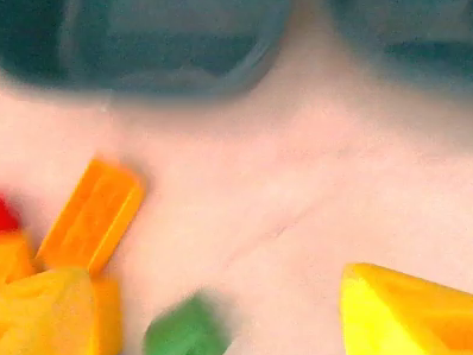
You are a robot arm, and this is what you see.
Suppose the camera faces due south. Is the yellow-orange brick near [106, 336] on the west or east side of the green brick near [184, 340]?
East

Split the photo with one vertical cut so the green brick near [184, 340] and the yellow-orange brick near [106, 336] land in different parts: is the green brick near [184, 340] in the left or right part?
Right

